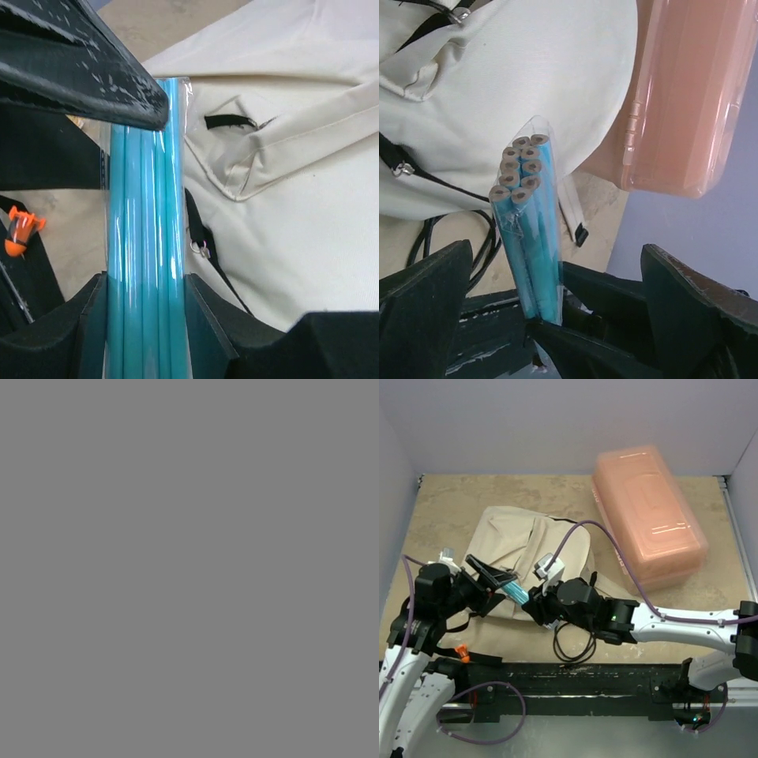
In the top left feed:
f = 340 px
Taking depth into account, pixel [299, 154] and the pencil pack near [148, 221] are 16 cm apart.
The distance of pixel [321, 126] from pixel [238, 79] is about 8 cm.
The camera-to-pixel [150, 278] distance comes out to 14 cm.
